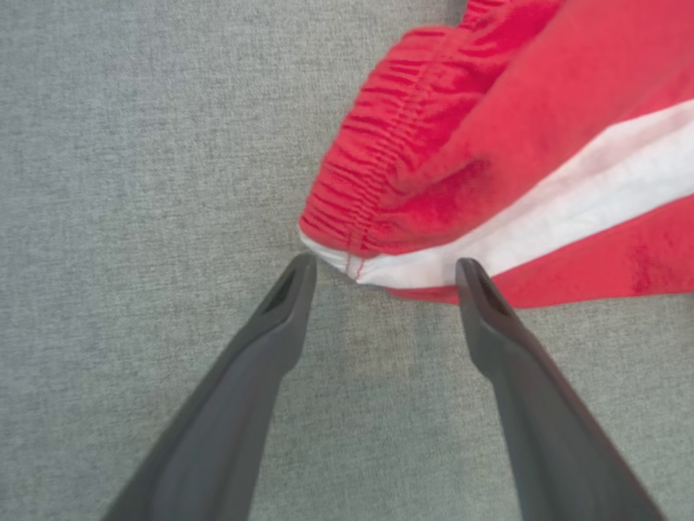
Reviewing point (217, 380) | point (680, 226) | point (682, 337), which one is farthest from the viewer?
point (682, 337)

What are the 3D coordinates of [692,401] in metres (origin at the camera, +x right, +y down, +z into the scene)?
(0.149, 0.062, 0.137)

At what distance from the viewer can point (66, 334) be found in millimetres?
125

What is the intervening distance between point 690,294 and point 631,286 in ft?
0.127

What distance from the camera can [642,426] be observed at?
136mm

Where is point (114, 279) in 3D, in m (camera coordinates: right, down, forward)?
(-0.079, 0.006, 0.126)

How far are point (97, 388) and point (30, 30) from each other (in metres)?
0.134

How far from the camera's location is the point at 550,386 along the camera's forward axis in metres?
0.063

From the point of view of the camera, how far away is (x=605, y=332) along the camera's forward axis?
0.134 metres

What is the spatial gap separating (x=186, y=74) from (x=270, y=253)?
0.240 ft

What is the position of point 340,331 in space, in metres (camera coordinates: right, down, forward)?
(-0.002, 0.025, 0.128)

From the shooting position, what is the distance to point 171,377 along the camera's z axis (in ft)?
0.412

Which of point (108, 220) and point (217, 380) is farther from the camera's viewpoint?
point (108, 220)

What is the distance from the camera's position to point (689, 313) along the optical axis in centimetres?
13.6

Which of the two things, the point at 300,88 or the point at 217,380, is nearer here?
the point at 217,380

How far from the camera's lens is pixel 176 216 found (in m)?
0.128

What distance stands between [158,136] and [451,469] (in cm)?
16.3

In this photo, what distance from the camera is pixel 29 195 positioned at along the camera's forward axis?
12.6 cm

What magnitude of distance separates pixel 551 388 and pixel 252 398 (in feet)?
0.186

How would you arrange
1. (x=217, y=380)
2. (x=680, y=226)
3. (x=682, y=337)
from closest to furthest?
(x=217, y=380), (x=680, y=226), (x=682, y=337)

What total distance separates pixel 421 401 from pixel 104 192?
0.444 feet

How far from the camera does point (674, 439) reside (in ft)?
0.451
